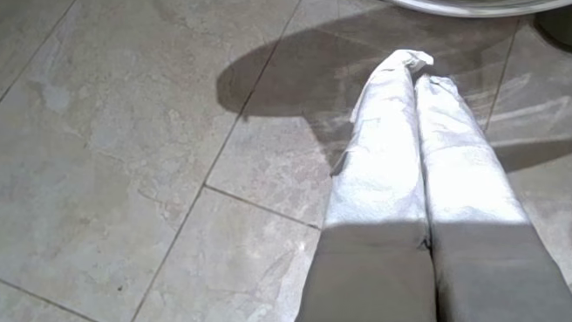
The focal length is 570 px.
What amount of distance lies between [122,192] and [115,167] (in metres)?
0.038

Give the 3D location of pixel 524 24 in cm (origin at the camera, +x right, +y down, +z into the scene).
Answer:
(37.9, -21.5, 85.2)

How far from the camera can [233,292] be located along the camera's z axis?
29.30 inches

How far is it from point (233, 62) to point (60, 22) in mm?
283

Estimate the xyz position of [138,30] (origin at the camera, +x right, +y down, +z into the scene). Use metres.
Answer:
(-0.224, -0.204, 0.910)

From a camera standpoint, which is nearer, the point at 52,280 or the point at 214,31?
the point at 52,280

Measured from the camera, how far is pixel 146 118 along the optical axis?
850mm

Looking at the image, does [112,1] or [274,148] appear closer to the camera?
[274,148]

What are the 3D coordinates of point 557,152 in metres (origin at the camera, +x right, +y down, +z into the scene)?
(0.386, -0.012, 0.768)

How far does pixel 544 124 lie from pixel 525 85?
6.7 centimetres

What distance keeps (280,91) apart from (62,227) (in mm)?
342

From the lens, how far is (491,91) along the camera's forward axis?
815mm

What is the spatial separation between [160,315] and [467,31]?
59.6 centimetres

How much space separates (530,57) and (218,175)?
499mm

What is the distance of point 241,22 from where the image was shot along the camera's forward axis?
2.954 feet

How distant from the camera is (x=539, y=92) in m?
0.805

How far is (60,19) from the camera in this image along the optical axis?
929mm

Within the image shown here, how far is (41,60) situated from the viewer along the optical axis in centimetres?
90.3

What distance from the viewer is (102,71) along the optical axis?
88.6 centimetres

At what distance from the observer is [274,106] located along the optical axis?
2.753ft
